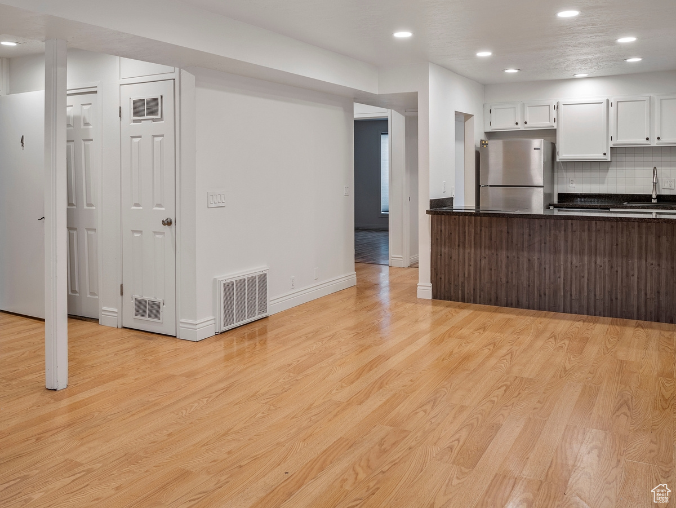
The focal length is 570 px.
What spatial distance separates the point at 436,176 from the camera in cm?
610

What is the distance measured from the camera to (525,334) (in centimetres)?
469

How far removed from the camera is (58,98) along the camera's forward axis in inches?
134

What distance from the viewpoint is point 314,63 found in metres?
5.10

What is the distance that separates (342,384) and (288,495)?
4.32 ft

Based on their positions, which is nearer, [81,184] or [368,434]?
[368,434]

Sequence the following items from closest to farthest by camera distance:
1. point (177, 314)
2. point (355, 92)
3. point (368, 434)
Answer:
point (368, 434), point (177, 314), point (355, 92)

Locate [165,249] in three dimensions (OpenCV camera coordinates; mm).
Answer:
(-1402, -37, 4605)

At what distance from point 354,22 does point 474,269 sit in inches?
109

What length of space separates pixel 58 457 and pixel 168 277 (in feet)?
6.99

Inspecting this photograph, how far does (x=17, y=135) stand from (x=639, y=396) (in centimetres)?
540

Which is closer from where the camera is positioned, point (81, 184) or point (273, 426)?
point (273, 426)

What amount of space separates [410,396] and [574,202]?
4.81 m

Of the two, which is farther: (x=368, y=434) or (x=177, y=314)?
(x=177, y=314)

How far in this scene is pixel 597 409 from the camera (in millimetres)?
3125

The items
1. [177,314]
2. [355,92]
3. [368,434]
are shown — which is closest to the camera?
[368,434]

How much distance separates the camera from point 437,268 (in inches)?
236

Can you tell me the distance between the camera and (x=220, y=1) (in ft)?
12.3

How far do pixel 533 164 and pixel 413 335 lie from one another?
3069mm

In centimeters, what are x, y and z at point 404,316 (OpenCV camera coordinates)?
(62, 59, 530)

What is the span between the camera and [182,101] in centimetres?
440

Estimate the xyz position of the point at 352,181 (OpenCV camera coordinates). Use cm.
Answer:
(18, -87, 680)

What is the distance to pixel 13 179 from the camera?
5277mm
